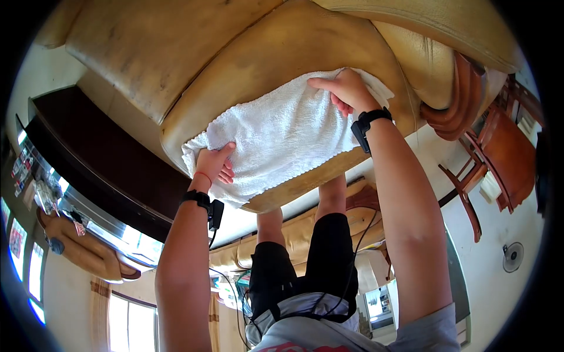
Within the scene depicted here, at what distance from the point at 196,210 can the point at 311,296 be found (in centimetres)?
42.7

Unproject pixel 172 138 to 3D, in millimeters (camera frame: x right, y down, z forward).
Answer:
(-267, -91, 410)

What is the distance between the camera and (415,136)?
1028 millimetres

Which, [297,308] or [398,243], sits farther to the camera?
[297,308]

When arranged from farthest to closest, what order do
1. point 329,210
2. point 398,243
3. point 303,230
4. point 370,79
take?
point 303,230 → point 329,210 → point 370,79 → point 398,243

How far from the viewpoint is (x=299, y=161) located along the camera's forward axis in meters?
0.477

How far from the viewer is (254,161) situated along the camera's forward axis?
457mm

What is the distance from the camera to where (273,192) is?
0.575m

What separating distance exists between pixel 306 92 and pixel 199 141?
0.269 metres

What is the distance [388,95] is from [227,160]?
0.423 meters

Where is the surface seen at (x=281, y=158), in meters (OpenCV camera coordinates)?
(0.014, -0.037, 0.444)

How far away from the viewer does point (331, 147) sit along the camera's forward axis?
0.452 metres

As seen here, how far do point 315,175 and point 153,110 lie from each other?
0.531 metres

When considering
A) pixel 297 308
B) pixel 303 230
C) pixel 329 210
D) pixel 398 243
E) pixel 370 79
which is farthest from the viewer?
pixel 303 230

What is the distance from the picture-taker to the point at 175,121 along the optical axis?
15.52 inches

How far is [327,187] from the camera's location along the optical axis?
0.728m

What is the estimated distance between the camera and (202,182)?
37.6 centimetres

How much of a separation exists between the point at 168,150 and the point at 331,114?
0.428m

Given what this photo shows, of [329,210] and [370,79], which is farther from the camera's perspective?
[329,210]

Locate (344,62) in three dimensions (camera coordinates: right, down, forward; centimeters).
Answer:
(14.5, -23.5, 30.6)

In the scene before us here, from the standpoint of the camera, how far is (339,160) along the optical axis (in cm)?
50.2

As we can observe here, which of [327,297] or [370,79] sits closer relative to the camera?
[370,79]

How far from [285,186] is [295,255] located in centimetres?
98.1
